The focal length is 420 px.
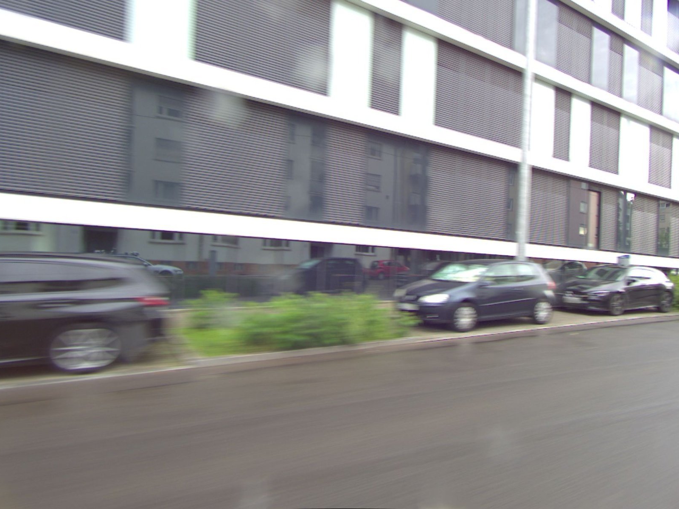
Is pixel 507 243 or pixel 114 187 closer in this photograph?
pixel 114 187

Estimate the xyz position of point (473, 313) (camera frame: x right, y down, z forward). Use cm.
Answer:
(288, 121, 891)

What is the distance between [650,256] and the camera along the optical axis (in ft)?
71.5

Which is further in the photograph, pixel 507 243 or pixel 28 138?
pixel 507 243

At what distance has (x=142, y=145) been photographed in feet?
33.5

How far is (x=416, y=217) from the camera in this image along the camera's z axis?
47.3 feet

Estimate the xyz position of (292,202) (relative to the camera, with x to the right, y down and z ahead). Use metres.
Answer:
(-1.35, -1.46, 12.12)

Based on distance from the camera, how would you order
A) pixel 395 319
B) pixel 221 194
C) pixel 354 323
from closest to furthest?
pixel 354 323 < pixel 395 319 < pixel 221 194

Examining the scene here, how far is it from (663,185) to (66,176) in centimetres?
2811

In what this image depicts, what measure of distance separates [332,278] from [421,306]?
14.0ft

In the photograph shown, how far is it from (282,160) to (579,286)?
9.22 meters

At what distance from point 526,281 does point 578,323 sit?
1.55 m

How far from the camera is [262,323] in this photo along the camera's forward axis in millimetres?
6508

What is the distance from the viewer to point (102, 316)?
5.37 metres

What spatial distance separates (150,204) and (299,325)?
5798 mm

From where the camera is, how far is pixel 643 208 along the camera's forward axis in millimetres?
22132

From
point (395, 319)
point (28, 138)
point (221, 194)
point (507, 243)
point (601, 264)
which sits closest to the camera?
point (395, 319)

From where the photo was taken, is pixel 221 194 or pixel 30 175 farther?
pixel 221 194

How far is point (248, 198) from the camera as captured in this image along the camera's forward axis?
11.5m

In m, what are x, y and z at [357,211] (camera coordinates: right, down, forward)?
(0.57, -1.32, 13.25)

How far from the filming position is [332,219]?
12.7m

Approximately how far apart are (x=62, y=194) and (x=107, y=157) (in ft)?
4.08

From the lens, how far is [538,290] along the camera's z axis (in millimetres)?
9819
